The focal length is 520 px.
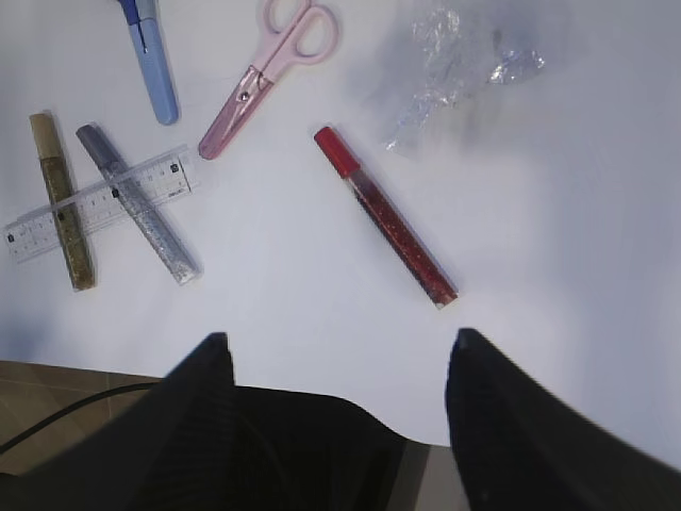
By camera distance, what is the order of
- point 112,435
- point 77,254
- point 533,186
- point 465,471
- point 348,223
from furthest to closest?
point 77,254
point 348,223
point 533,186
point 465,471
point 112,435

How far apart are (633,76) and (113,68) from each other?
32.6cm

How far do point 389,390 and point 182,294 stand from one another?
0.160m

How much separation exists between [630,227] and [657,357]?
74 millimetres

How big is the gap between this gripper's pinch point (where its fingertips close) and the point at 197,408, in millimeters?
38

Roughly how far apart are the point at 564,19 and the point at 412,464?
640 millimetres

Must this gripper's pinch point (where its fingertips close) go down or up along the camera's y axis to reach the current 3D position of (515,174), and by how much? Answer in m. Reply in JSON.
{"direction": "up", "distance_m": 0.060}

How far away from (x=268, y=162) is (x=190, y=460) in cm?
26.8

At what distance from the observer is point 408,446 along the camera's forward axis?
0.770m

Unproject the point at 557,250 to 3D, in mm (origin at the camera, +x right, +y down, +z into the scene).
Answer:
(122, 9, 300)

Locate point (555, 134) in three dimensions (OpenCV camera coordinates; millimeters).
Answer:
(118, -56, 292)

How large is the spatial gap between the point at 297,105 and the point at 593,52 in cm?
17.1

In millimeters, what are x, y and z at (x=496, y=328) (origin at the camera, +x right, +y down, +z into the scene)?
(92, 56, 315)

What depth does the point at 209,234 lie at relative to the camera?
0.361 meters

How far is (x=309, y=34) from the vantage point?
0.323 metres

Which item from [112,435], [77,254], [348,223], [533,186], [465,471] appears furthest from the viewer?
[77,254]

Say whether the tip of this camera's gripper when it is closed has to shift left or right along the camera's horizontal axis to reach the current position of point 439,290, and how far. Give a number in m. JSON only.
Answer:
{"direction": "right", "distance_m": 0.059}

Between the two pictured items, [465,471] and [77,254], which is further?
[77,254]

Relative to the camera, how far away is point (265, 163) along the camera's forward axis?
1.125ft

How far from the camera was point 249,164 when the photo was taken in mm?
346

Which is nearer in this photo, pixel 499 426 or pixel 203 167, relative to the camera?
pixel 499 426

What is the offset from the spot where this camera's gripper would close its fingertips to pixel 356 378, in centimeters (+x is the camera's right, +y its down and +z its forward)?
(1.0, 6.9, 22.3)

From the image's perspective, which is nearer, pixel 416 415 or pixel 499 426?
pixel 499 426

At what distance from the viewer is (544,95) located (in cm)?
29.1

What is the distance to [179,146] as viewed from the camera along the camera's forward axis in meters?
0.359

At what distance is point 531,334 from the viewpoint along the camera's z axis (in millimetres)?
310

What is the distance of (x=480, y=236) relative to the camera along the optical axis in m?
0.311
